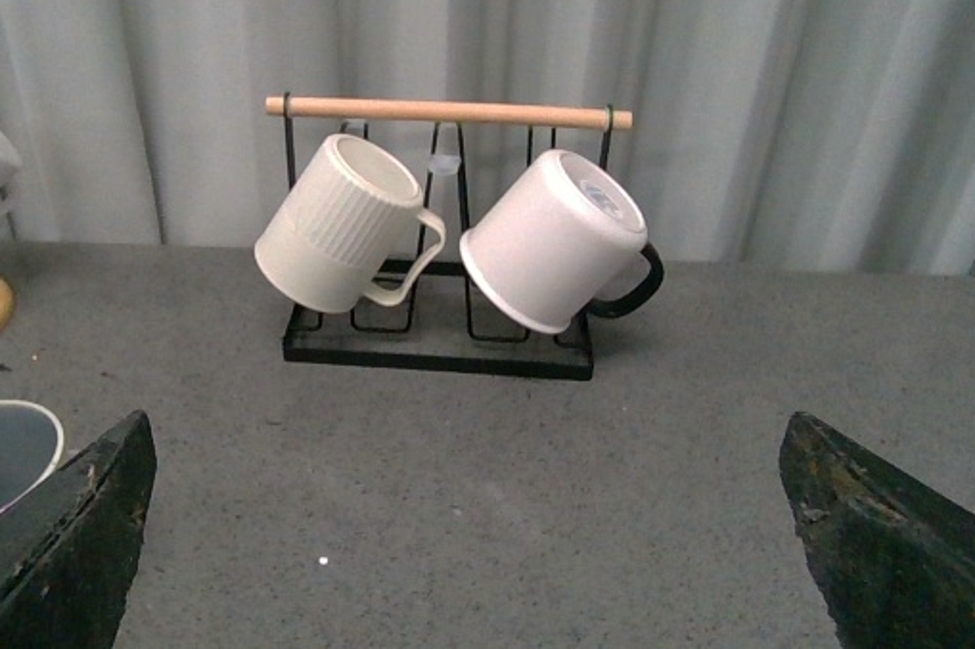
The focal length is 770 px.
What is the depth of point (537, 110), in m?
0.516
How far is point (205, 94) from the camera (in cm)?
63.7
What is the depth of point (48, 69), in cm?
61.2
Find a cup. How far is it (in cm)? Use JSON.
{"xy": [322, 249], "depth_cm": 48.8}
